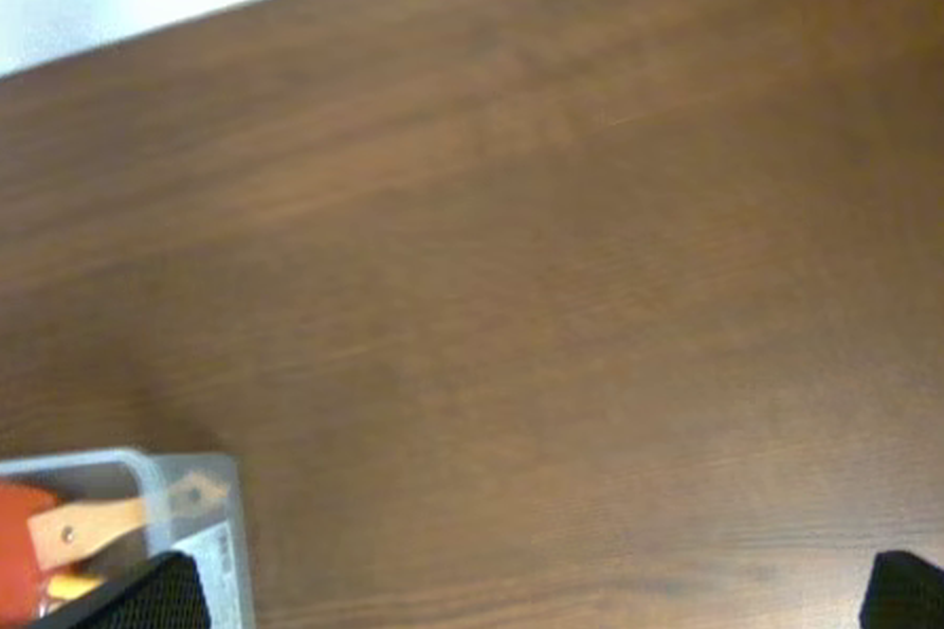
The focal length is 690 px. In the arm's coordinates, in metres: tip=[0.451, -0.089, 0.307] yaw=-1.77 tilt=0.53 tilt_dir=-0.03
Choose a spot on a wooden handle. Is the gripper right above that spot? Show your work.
Wooden handle: at (73, 528)
Spot straight below the gripper: (580, 445)
Offset right in the picture ≈ -0.312 m
Offset up in the picture ≈ -0.055 m
Picture right, in the arm's axes = (cos(yaw), sin(yaw)) = (cos(-1.77), sin(-1.77)) = (-0.198, -0.980)
Picture up, in the arm's axes = (-sin(yaw), cos(yaw)) = (0.980, -0.198)
Move = offset right · picture right + offset up · picture up = -0.312 · (-0.198, -0.980) + (-0.055) · (0.980, -0.198) = (0.008, 0.317) m
Target = tip + move = (0.451, -0.089) + (0.008, 0.317) = (0.459, 0.228) m
Distance to move = √(0.008² + 0.317²) = 0.317 m
Lined up (within 0.02 m)? 0.317 ≥ 0.02, so no
